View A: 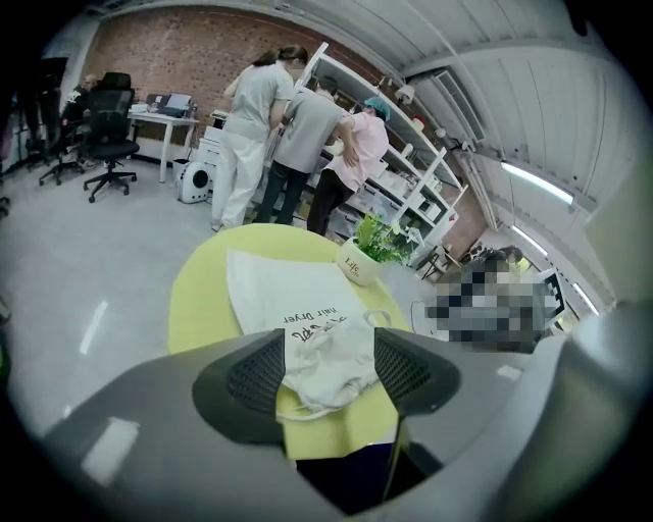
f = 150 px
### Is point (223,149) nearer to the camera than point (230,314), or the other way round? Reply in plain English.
Point (230,314) is the nearer one.

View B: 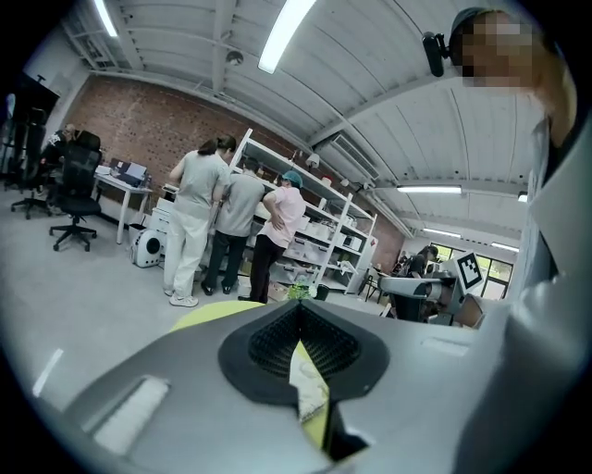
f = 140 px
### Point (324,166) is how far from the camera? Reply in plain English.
284 cm.

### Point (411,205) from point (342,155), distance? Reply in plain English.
My estimate is 279 cm.

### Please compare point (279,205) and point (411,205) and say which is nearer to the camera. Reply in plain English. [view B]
Point (279,205) is the nearer one.

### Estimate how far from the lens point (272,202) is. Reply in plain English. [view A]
Approximately 133 cm.

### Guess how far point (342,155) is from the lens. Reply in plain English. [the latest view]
Roughly 233 cm from the viewpoint.

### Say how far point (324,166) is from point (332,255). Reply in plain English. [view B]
I'd say 192 cm.

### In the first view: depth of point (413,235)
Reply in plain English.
It's about 254 cm away.

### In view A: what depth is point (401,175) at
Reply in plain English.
Approximately 193 cm.

